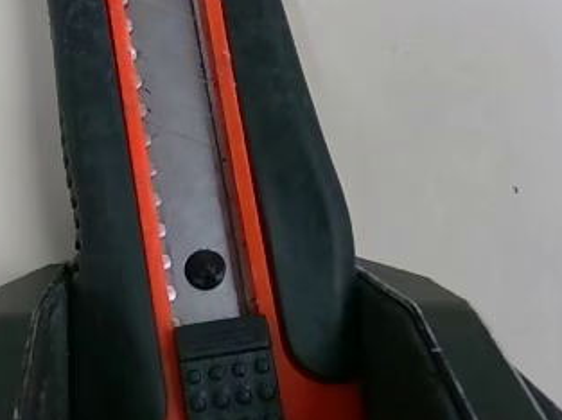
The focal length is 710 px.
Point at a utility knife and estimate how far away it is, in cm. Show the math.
Pixel: (171, 130)
Edges: (77, 259), (352, 247)
Apparent size = √((352 - 77)² + (259 - 247)²) = 275 px
Real size ≈ 3.2 cm
Depth = focal length × real size / apparent size = 710 × 3.2 / 275 = 8.3 cm
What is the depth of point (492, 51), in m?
0.115
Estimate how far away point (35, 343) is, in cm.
6.7
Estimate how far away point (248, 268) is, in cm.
8.4
